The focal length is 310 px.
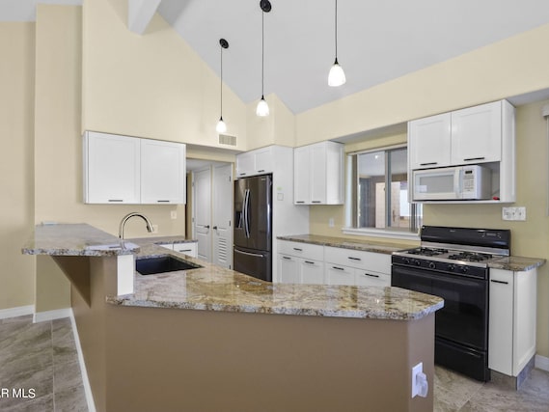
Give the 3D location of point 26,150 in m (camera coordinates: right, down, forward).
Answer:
(-3.00, -0.68, 3.82)

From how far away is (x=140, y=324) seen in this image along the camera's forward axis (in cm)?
144

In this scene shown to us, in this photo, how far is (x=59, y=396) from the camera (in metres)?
2.26

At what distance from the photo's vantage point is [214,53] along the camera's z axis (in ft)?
13.9

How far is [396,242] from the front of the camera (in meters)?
3.66

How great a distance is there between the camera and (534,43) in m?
2.41

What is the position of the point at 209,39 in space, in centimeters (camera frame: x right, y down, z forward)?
(-83, -214, 403)

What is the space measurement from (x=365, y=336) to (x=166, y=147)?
358 centimetres

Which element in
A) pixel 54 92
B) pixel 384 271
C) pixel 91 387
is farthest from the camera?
pixel 54 92

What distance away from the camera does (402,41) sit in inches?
116

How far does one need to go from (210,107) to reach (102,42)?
1.44 meters

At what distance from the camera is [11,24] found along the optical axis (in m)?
3.74

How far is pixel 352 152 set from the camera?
4.29 m

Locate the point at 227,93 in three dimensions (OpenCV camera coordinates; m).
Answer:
(-0.70, -1.66, 4.63)

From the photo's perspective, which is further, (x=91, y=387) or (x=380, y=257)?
(x=380, y=257)

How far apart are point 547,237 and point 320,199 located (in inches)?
91.1

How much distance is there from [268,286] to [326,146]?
9.51ft

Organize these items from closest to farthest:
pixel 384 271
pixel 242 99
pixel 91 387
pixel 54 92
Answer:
pixel 91 387, pixel 384 271, pixel 54 92, pixel 242 99

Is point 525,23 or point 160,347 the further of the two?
point 525,23

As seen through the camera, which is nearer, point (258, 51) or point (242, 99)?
point (258, 51)

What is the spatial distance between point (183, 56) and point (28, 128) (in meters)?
2.11

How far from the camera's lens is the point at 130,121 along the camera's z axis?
380 centimetres

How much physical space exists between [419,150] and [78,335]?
3694mm
